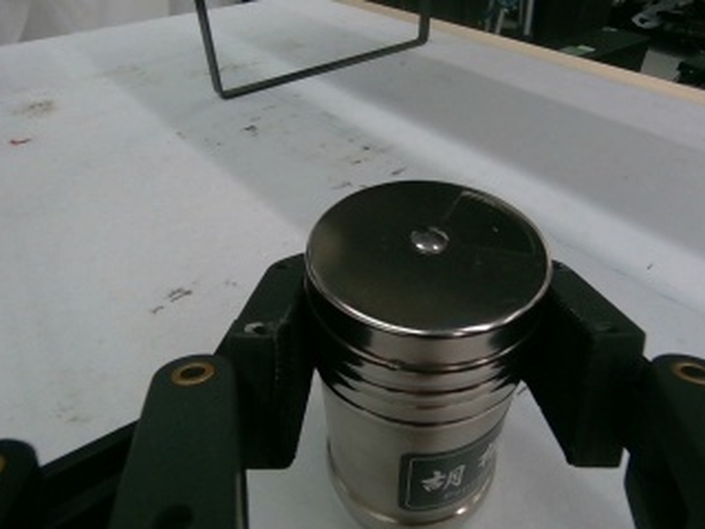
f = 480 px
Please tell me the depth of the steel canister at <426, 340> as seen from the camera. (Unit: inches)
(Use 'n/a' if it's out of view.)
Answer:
2.3
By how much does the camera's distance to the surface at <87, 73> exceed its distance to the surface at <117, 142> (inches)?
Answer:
3.6
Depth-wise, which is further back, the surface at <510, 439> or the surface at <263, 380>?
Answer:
surface at <510, 439>
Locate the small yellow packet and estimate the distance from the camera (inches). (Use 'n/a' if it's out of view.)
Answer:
n/a
